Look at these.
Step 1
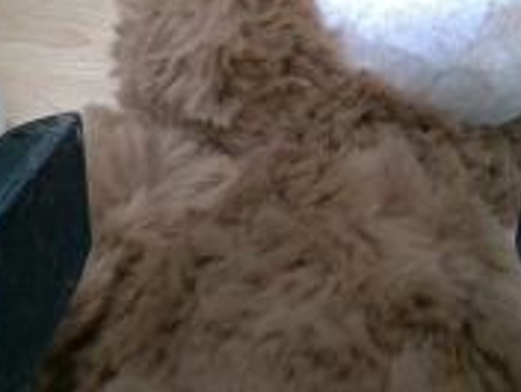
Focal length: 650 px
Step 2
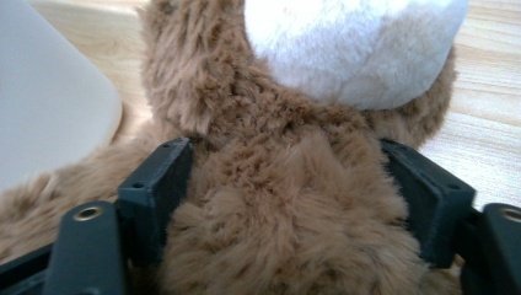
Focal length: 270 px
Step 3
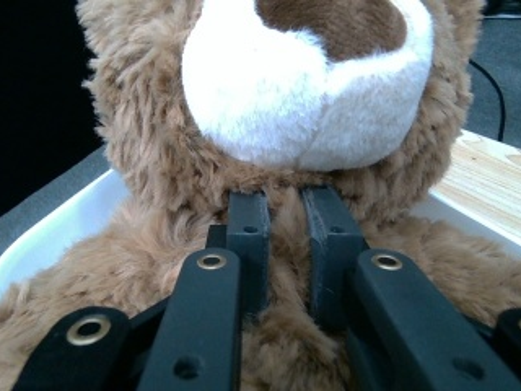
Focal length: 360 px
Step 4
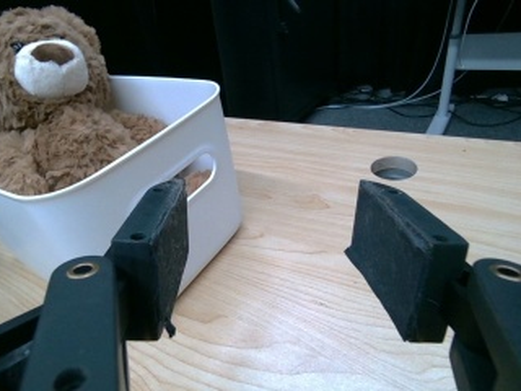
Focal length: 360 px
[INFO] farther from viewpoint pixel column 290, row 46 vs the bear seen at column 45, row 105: pixel column 290, row 46
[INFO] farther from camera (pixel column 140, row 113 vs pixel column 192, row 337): pixel column 140, row 113
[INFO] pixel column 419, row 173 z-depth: 40 centimeters
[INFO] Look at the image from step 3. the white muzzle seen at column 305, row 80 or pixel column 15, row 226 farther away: pixel column 15, row 226
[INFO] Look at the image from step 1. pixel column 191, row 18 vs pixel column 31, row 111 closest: pixel column 191, row 18
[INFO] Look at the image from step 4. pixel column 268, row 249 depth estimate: 34 centimeters
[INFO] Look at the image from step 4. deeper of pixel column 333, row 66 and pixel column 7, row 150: pixel column 333, row 66
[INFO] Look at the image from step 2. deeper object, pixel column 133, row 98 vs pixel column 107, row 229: pixel column 133, row 98
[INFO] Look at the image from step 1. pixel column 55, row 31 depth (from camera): 29 centimeters
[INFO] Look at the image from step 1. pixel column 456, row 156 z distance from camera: 13 centimeters
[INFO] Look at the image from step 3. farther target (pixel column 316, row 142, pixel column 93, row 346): pixel column 316, row 142
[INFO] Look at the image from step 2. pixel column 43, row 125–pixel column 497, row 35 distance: 27 centimeters
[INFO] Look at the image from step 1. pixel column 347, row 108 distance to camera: 13 centimeters
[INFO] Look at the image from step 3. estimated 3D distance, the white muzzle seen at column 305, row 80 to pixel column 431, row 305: 6 centimeters
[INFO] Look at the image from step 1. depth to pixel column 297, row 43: 13 centimeters
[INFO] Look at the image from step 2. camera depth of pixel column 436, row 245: 7 centimeters
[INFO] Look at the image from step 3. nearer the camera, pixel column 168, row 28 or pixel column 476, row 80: pixel column 168, row 28
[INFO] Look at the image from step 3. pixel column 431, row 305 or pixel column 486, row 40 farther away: pixel column 486, row 40
